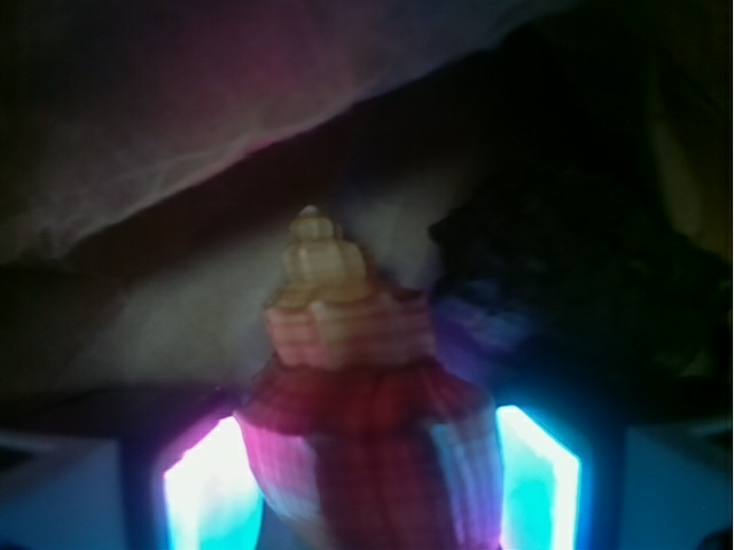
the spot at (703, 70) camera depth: 6.7 cm
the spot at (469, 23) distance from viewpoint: 6.6 cm
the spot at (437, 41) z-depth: 6.7 cm
